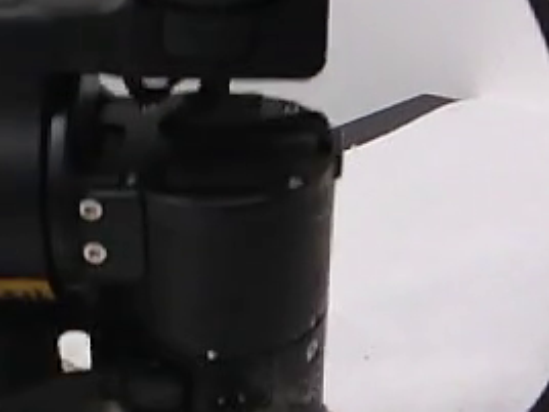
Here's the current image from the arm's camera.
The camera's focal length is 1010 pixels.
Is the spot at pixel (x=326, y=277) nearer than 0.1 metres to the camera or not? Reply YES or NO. NO
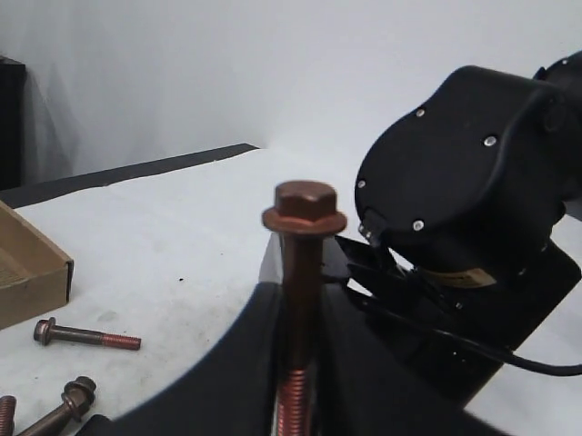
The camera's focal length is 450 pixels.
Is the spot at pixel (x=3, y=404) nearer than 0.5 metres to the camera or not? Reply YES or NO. YES
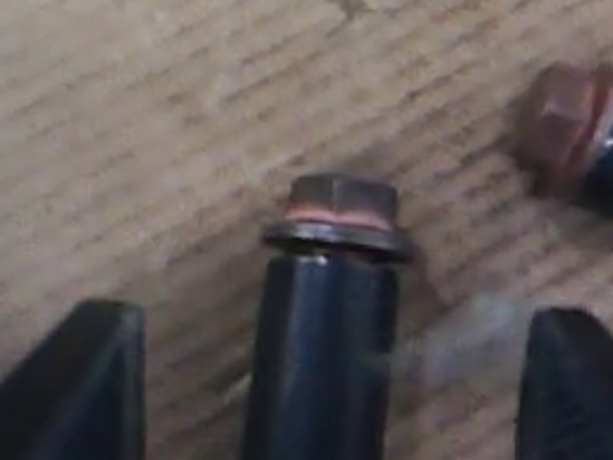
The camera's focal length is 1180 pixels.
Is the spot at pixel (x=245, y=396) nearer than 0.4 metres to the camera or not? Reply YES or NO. YES
